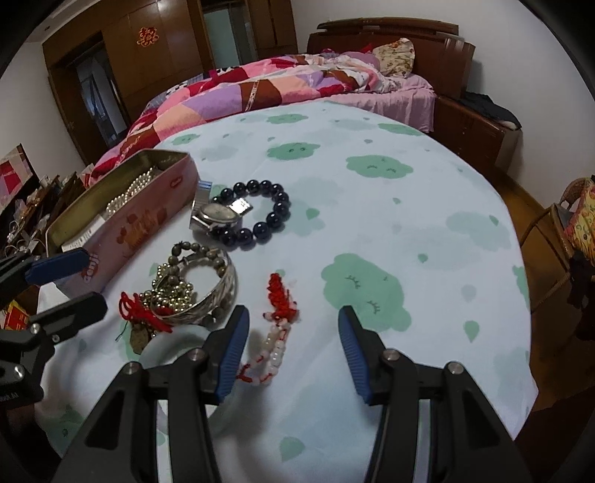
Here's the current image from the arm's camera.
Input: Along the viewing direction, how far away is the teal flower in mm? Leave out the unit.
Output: Not in view.
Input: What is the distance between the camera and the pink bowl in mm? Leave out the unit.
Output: Not in view.
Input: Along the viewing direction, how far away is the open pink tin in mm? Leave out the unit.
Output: 170
